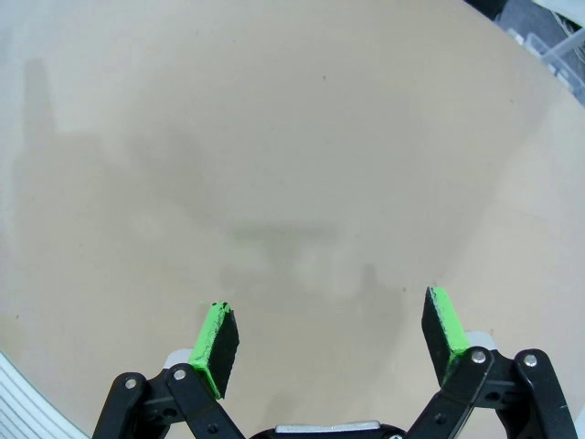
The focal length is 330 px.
Tell me the distance from the viewpoint to the spot at pixel column 107, row 418. (Unit: metres) A rough figure will do.
That's 0.07 m.
